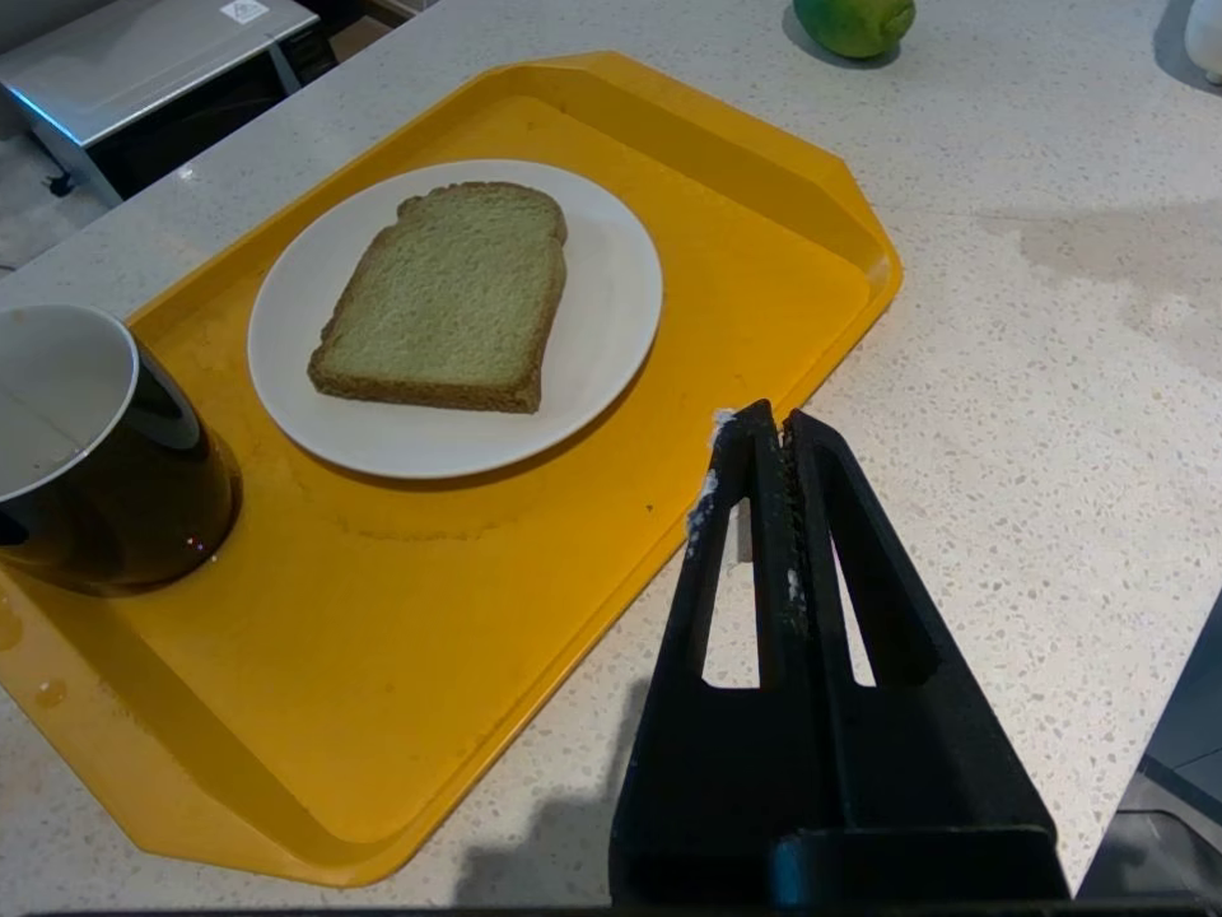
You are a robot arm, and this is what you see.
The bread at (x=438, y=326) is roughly 10 cm across.
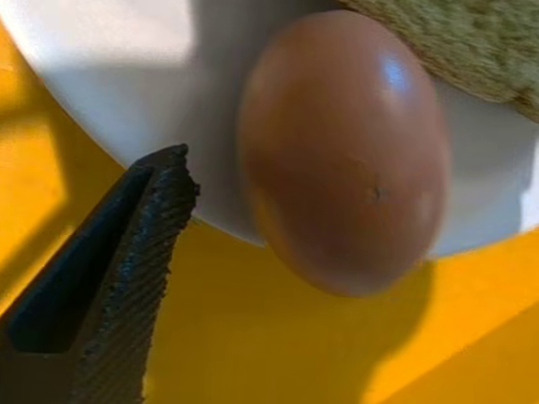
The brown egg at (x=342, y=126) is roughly 4 cm across.
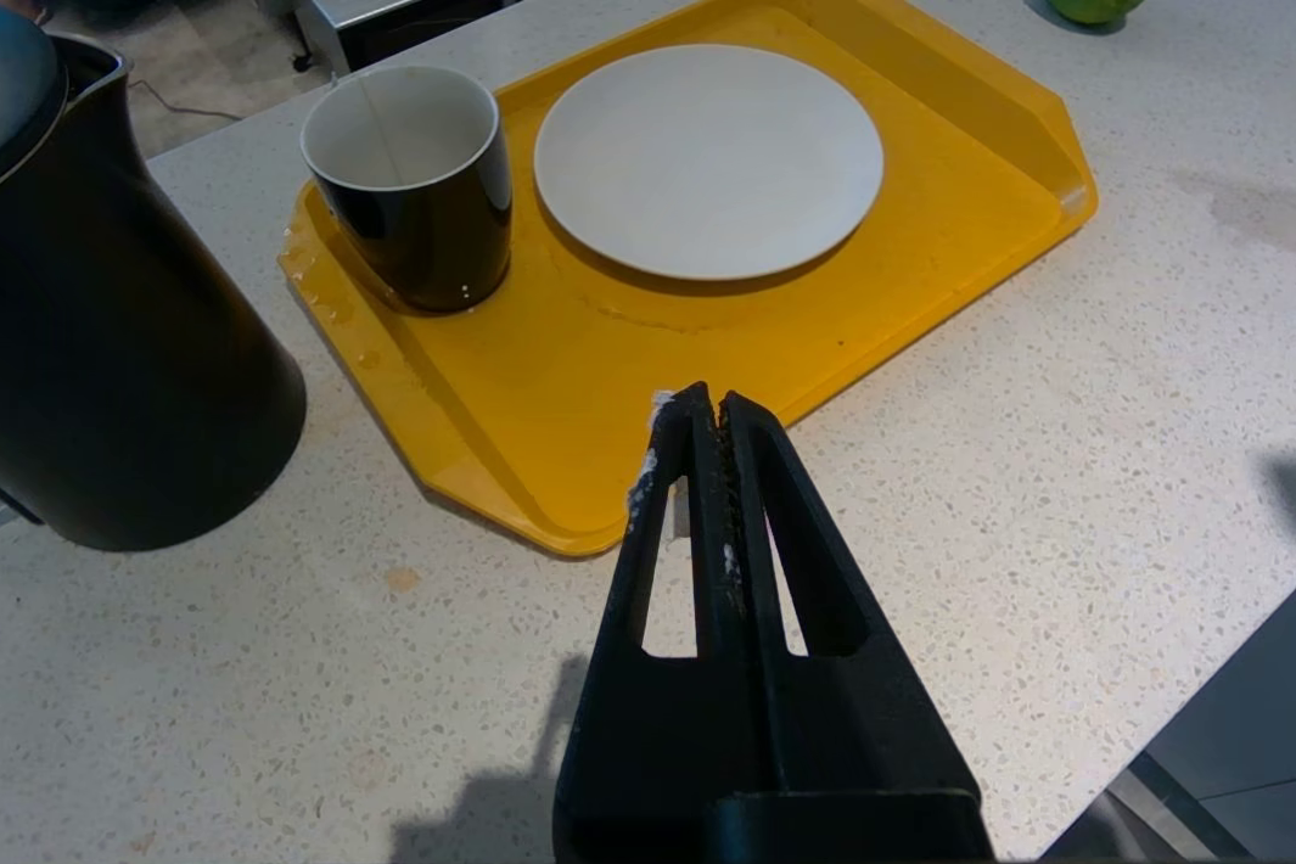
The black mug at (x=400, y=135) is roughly 8 cm across.
